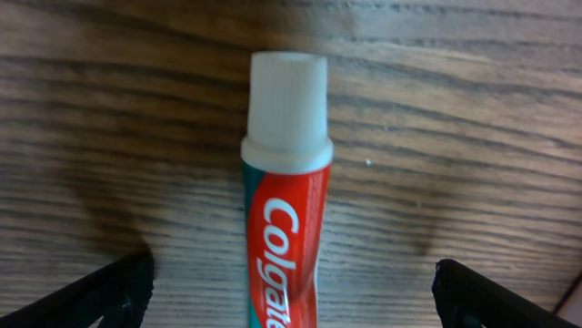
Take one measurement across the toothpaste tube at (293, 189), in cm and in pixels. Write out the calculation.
True span ~ 1.9 cm
Edge pixels: (245, 189), (326, 189)
Span in the image = 326 - 245 = 81 px
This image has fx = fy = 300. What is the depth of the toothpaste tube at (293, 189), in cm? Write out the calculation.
Depth = focal length * true span / span in the image = 300 * 1.9 / 81 = 7.0 cm
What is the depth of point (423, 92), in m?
0.079
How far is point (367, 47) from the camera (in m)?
0.074
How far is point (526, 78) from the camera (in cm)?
8.0
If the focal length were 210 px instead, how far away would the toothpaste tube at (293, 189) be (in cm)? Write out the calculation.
Depth = focal length * true span / span in the image = 210 * 1.9 / 81 = 4.9 cm
